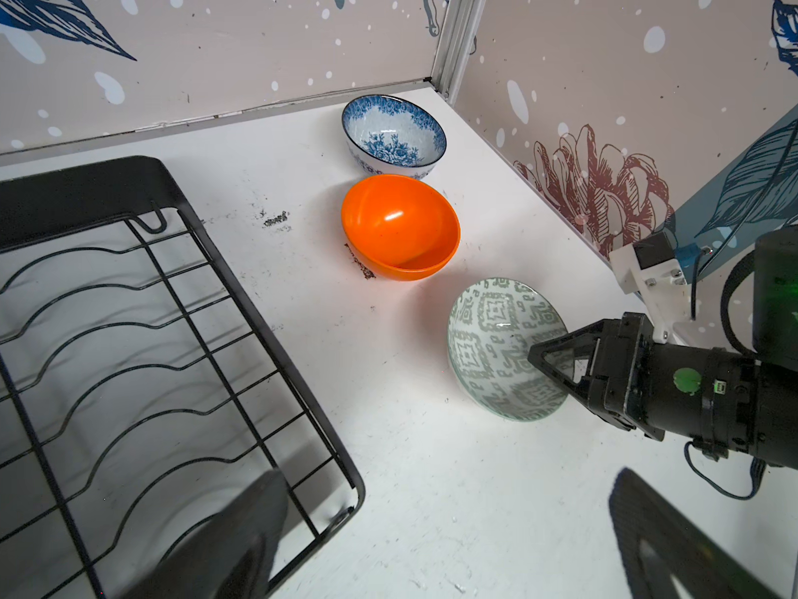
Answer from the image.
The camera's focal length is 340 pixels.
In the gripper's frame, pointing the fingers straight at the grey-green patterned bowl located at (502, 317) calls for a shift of 57mm to the right and 85mm down.
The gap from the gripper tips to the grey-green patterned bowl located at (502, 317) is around 250mm.
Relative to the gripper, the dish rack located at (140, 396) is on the left.
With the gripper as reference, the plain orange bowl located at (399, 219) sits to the left.
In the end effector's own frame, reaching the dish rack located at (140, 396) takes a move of 214mm to the left, 79mm down and 117mm forward.
